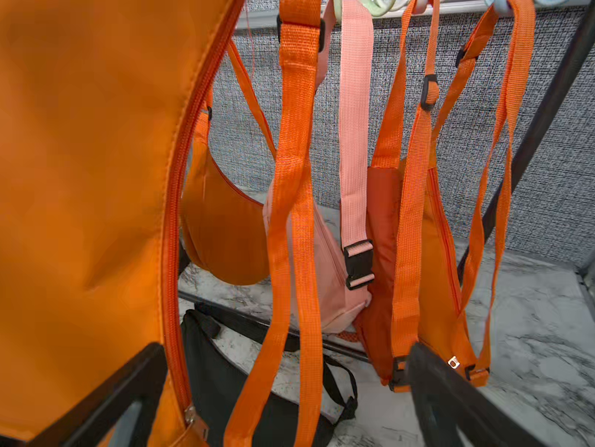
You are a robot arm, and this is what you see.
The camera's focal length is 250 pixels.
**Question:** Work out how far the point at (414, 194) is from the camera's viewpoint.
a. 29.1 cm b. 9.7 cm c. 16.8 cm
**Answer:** a

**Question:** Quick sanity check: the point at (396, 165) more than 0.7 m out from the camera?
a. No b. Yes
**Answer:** a

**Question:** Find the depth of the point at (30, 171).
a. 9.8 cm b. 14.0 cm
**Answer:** a

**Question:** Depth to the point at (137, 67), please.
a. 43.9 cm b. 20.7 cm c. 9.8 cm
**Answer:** c

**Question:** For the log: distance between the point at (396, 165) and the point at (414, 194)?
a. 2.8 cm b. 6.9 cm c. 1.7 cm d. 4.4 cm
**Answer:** b

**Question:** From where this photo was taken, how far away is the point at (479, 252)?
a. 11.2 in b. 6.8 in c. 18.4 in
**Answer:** a

